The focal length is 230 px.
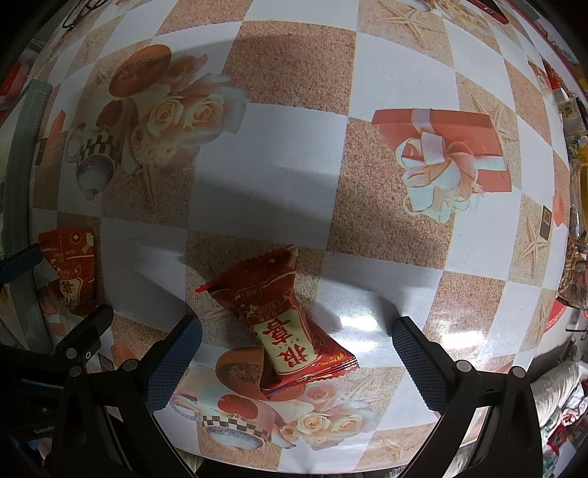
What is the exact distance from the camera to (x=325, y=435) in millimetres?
207

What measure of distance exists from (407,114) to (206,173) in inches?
6.68

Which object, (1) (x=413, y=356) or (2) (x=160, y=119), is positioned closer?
(1) (x=413, y=356)

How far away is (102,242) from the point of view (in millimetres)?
167

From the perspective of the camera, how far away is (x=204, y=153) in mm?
154

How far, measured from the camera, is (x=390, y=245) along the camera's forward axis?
166 millimetres

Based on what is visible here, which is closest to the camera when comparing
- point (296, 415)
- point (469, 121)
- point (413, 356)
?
point (413, 356)

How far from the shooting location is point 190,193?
0.524 ft

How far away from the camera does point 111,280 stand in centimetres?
17.5

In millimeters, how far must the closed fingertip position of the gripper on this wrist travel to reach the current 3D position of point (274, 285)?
27

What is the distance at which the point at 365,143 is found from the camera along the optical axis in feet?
0.499

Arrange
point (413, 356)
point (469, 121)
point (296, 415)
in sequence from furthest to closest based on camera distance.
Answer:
point (296, 415) → point (469, 121) → point (413, 356)

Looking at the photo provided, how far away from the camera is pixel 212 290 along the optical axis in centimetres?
15.6

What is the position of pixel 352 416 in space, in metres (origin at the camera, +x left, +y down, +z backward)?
(-0.064, 0.186, -0.201)

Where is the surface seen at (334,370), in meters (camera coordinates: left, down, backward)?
(-0.030, 0.090, -0.154)

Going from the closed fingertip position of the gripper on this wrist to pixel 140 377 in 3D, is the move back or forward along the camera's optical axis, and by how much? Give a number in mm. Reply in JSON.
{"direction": "back", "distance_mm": 66}

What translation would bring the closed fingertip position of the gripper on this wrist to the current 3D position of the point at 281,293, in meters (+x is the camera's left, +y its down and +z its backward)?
(0.010, -0.009, -0.016)

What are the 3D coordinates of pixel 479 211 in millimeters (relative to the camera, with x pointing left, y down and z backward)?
(-174, -38, -160)

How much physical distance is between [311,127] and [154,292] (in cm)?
19.3

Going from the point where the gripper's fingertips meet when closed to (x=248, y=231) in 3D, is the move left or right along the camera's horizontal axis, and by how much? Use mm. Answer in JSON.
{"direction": "left", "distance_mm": 36}

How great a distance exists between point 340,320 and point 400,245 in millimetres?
78

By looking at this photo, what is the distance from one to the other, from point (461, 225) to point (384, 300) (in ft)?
0.328

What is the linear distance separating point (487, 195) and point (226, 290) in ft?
0.816

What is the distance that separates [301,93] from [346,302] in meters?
0.169

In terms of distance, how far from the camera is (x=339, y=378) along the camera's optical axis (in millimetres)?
191

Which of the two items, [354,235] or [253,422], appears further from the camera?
[253,422]

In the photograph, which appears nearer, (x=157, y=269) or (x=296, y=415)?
(x=157, y=269)
